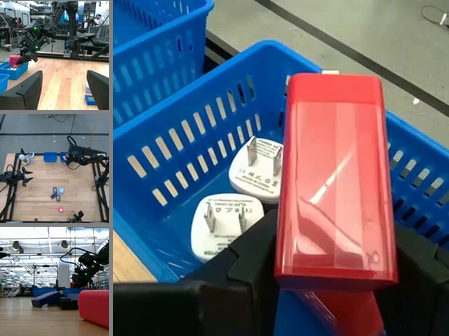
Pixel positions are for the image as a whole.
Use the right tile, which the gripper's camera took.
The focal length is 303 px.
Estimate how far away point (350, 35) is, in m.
1.652
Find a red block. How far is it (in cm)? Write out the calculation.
Location: (335, 168)
Edge pixels: (282, 181), (389, 183)
Size in the image = sqrt((389 - 282)^2 + (183 - 181)^2) = 107 px
Actual size ≈ 2.4 cm
Depth = focal length * actual size / size in the image = 303 * 2.4 / 107 = 6.8 cm
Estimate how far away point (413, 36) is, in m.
1.684
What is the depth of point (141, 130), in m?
0.124
